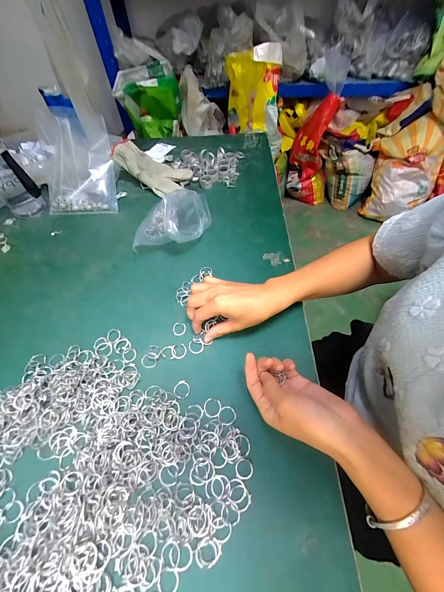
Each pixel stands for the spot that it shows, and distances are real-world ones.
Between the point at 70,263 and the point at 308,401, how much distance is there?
452mm

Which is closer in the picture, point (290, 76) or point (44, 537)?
point (44, 537)

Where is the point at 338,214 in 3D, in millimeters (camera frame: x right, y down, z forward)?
(779, -544, 1624)

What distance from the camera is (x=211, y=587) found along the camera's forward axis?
21.4 centimetres

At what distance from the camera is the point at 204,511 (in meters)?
0.242

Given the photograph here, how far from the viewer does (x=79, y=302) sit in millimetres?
408

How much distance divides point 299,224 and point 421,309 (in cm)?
148.6

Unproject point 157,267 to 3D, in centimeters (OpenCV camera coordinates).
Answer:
(-11.4, -5.1, 43.4)

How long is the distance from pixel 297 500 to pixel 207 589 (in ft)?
0.365

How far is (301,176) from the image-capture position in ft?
5.158

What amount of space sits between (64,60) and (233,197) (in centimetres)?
44.4

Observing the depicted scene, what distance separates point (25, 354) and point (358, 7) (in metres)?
1.941

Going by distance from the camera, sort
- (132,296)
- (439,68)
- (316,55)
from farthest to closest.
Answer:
(316,55) > (439,68) > (132,296)

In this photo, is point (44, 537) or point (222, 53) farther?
point (222, 53)

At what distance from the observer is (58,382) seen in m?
0.302

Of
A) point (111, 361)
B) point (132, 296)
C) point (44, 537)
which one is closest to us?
point (44, 537)

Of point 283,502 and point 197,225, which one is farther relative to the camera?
point 197,225

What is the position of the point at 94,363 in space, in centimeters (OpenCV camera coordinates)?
(-17.5, 9.3, 33.4)

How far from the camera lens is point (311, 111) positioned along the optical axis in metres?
1.509

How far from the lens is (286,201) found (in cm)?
169.1

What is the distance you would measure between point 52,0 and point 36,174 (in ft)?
0.983

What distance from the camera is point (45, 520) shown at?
23.9 centimetres

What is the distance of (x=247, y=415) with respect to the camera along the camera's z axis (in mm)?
296
